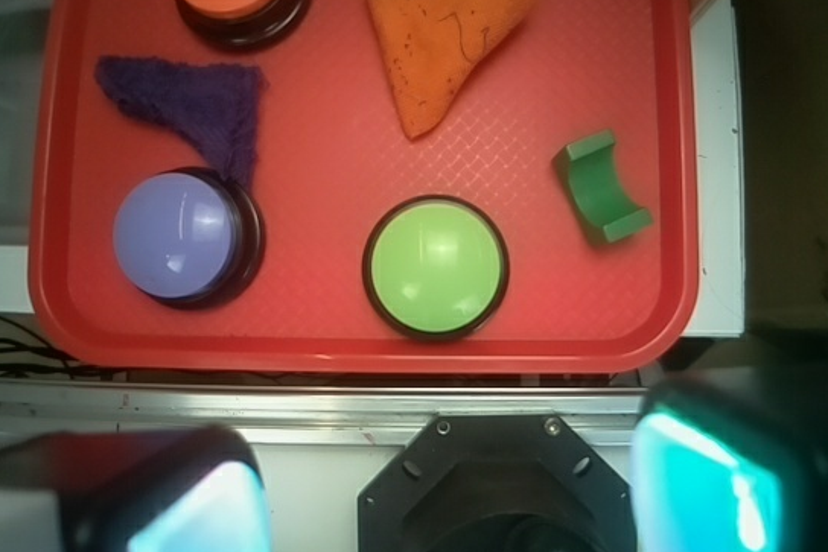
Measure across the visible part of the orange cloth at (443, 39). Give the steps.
Real span ≈ 9.0 cm
Edges: (382, 60), (529, 12)
Apparent span = √((529 - 382)² + (60 - 12)²) = 155 px
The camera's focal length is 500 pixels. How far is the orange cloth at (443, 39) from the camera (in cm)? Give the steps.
Distance = focal length · real span / apparent span = 500 · 9.0 / 155 = 29.0 cm
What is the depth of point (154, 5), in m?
0.307
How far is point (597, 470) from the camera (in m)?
0.269
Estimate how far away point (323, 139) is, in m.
0.303
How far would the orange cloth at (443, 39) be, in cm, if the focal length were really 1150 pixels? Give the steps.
Distance = focal length · real span / apparent span = 1150 · 9.0 / 155 = 66.8 cm
